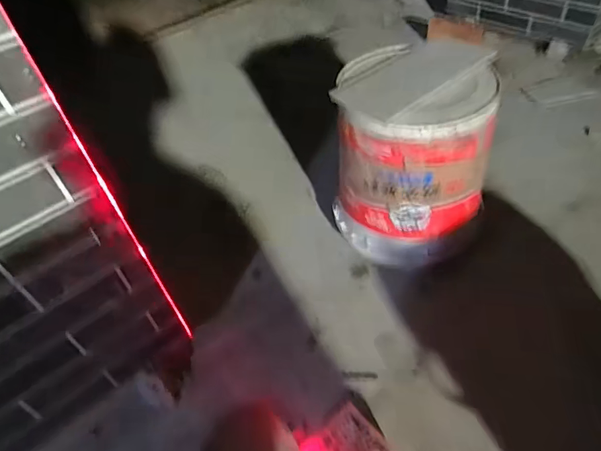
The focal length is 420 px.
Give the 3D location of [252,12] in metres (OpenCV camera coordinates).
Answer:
(-0.223, -1.000, 1.981)

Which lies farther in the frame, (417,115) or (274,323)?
(274,323)

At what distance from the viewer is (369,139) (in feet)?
2.318

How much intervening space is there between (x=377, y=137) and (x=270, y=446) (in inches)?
20.62

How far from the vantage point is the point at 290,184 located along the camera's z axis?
1.110 meters

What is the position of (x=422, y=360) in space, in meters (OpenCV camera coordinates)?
(0.215, 0.238, 0.748)

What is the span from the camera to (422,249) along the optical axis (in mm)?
819

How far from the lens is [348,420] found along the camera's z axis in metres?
0.678

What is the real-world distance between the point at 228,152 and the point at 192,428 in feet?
2.396

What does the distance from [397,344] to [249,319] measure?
282 millimetres

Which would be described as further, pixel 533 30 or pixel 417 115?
pixel 533 30

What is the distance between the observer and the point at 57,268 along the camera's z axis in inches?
21.03

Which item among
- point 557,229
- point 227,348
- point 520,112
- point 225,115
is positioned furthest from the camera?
point 520,112

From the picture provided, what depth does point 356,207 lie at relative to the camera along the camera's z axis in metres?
0.843

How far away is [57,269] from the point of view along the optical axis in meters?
0.535

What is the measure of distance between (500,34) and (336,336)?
55.75 inches

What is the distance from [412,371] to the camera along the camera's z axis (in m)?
0.737

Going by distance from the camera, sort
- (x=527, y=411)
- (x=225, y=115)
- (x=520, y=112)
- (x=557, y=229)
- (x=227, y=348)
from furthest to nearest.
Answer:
(x=520, y=112) → (x=225, y=115) → (x=557, y=229) → (x=227, y=348) → (x=527, y=411)

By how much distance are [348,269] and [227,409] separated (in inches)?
14.53

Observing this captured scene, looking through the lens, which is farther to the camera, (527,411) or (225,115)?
(225,115)

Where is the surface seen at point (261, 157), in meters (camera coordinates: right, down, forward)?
(-0.107, -0.188, 1.171)

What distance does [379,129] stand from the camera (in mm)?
666

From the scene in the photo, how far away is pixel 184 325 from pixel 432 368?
44.1 cm
